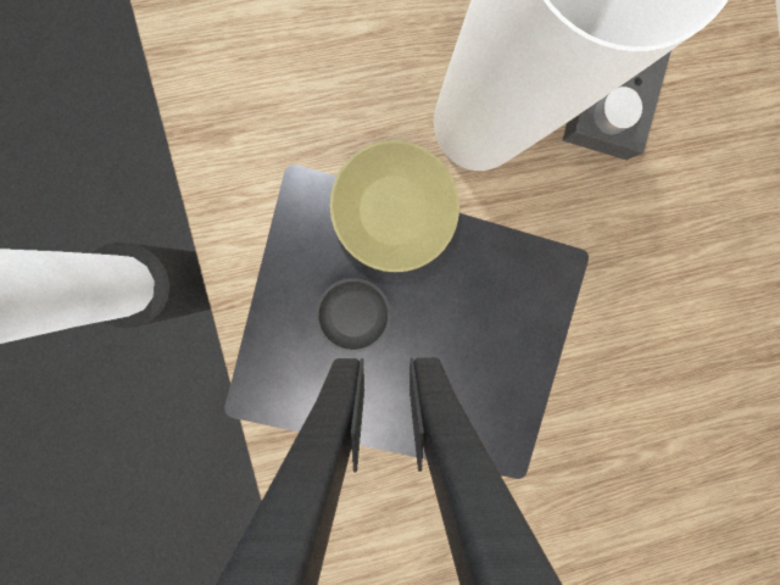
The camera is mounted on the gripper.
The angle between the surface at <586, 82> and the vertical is 1°.
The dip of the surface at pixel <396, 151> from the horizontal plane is 40°.
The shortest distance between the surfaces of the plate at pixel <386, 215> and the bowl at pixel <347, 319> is 1.5 centimeters.
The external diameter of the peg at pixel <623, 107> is 4.3 centimeters.
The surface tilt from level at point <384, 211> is 0°.
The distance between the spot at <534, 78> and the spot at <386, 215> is 19.5 centimeters.
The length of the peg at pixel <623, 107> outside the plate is 1.6 centimeters.
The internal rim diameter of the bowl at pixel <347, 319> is 7.5 centimeters.
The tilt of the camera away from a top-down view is 6°.
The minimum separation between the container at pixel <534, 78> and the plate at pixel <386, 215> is 1.8 centimeters.
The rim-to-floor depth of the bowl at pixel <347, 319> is 1.7 centimeters.
